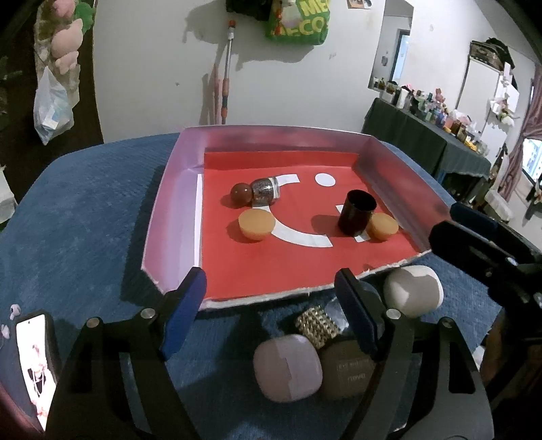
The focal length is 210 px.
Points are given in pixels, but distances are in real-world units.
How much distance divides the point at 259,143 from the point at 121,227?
21.9 cm

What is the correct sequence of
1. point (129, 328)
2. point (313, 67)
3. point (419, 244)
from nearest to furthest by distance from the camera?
1. point (129, 328)
2. point (419, 244)
3. point (313, 67)

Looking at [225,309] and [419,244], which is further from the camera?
[419,244]

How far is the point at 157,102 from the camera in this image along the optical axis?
0.93m

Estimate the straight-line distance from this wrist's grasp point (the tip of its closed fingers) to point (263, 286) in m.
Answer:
0.05

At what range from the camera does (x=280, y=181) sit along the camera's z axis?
29.5cm

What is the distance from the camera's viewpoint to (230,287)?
17.1 cm

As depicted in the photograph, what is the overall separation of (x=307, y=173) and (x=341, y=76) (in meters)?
1.19

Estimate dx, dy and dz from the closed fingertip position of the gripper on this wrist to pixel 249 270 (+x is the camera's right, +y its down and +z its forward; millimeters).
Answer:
(-17, 15, 56)

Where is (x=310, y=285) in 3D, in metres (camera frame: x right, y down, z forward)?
(0.038, 0.063, 0.182)

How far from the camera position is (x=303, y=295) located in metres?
0.17

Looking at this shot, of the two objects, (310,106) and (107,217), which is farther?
(310,106)

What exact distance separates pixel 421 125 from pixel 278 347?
1.32 metres

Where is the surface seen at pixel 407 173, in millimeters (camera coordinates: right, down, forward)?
(205, -64, 257)

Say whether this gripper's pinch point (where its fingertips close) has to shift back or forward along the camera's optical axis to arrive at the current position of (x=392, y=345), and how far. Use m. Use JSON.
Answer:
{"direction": "back", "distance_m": 0.078}

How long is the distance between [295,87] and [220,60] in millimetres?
474

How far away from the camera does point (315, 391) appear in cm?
10.4

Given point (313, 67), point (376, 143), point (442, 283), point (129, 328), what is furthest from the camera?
point (313, 67)

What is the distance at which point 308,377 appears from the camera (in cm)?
10.7

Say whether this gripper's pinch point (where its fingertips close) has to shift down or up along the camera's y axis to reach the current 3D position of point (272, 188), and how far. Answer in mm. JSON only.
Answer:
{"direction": "up", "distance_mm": 68}

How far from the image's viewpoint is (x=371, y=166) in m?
0.33

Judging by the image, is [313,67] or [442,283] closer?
[442,283]

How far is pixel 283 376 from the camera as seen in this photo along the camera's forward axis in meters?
0.11

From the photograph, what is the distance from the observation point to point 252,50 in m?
0.87

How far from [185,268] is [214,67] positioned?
3.694 ft

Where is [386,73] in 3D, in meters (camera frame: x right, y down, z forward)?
(0.859, -1.050, 1.086)

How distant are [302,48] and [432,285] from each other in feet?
4.17
